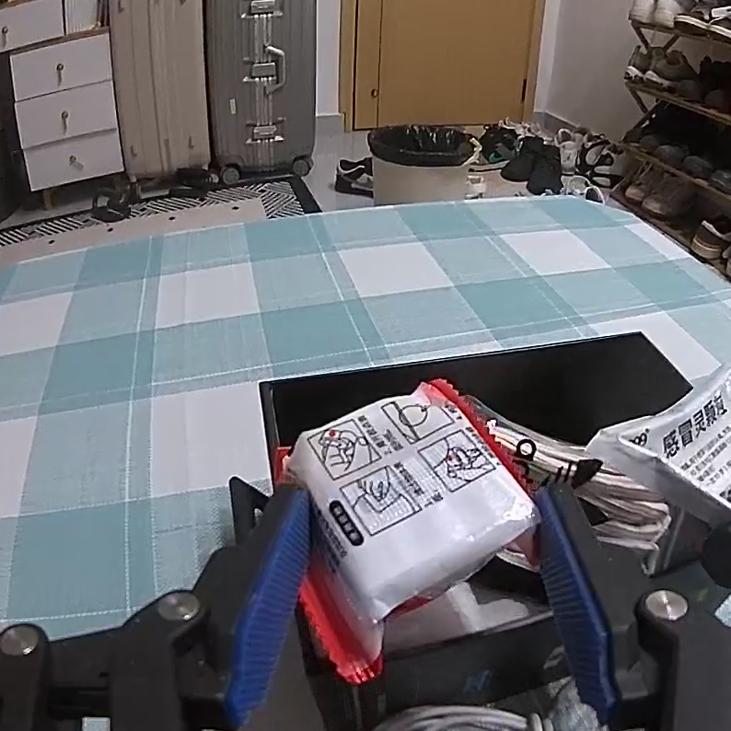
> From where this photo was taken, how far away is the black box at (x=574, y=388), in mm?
261 mm
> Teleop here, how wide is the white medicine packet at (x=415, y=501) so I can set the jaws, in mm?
43 mm
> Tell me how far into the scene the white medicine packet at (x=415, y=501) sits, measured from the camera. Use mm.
118 mm
